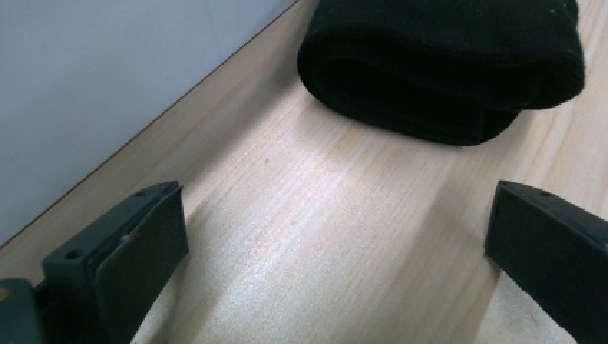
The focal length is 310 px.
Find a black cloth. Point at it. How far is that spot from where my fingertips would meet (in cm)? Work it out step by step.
Where the fingertips would meet: pixel (330, 192), depth: about 11.4 cm
Black cloth: pixel (429, 68), depth: about 8.3 cm
Ahead = object depth - fingertip depth = 8.3 - 11.4 = -3.1 cm
Right of the fingertips: about 2.4 cm
Down from the fingertips: about -3.5 cm
Distance = sqrt(ahead^2 + right^2 + down^2) = sqrt((-3.1)^2 + 2.4^2 + (-3.5)^2) = 5.3 cm
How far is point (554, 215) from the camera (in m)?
0.066
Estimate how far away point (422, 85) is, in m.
0.088
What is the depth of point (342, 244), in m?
0.096
